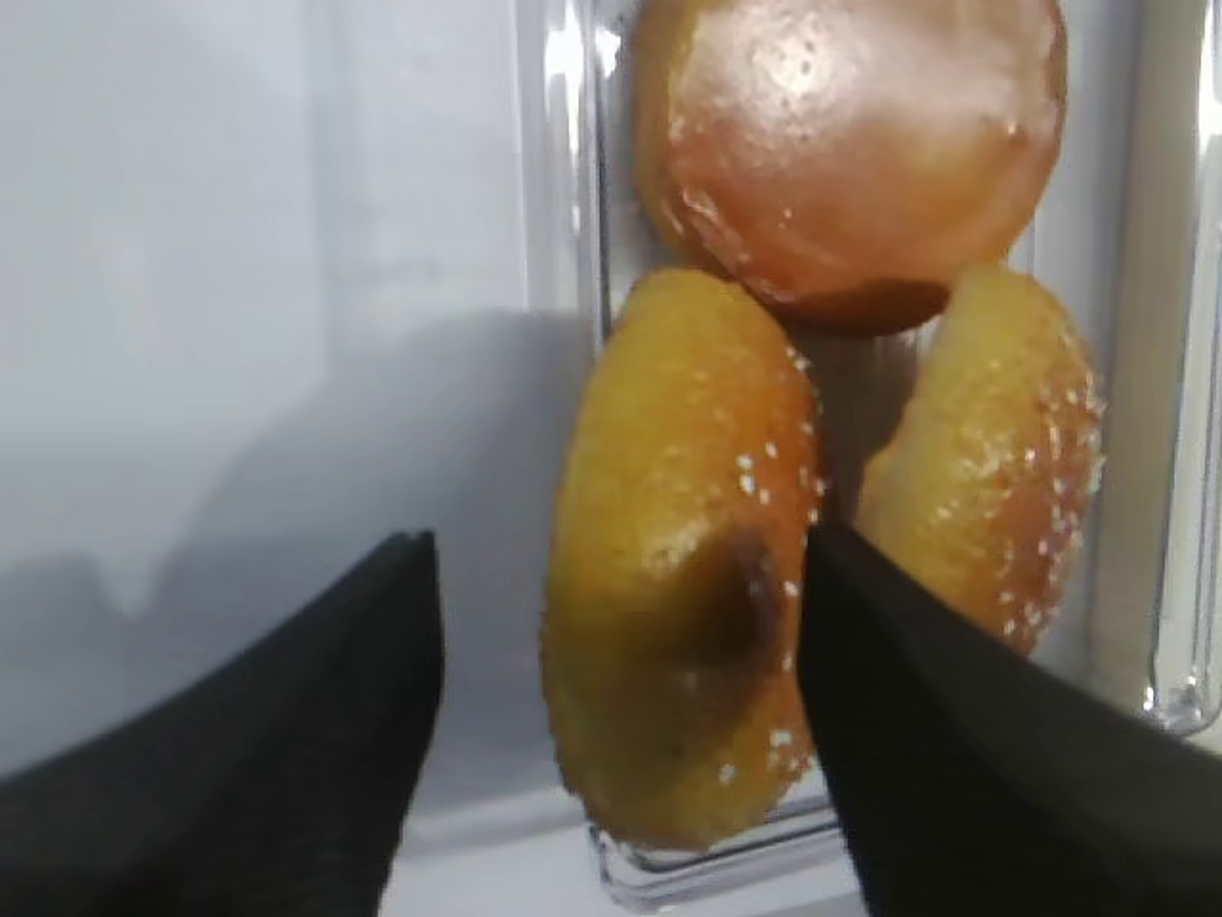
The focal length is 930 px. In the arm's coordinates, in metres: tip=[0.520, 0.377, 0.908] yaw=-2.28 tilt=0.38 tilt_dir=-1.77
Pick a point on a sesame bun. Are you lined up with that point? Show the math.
Sesame bun: pixel (678, 554)
Spot straight below the gripper: (621, 630)
Offset right in the image ≈ 0.007 m
Offset up in the image ≈ 0.010 m
Image right, in the arm's axes = (cos(yaw), sin(yaw)) = (cos(-2.28), sin(-2.28)) = (-0.651, -0.759)
Image up, in the arm's axes = (-sin(yaw), cos(yaw)) = (0.759, -0.651)
Move = offset right · image right + offset up · image up = 0.007 · (-0.651, -0.759) + 0.010 · (0.759, -0.651) = (0.003, -0.012) m
New position = tip + move = (0.520, 0.377) + (0.003, -0.012) = (0.523, 0.365) m
Length of the move = √(0.003² + (-0.012)²) = 0.012 m
Lined up (within 0.02 m)? 0.012 < 0.02, so yes
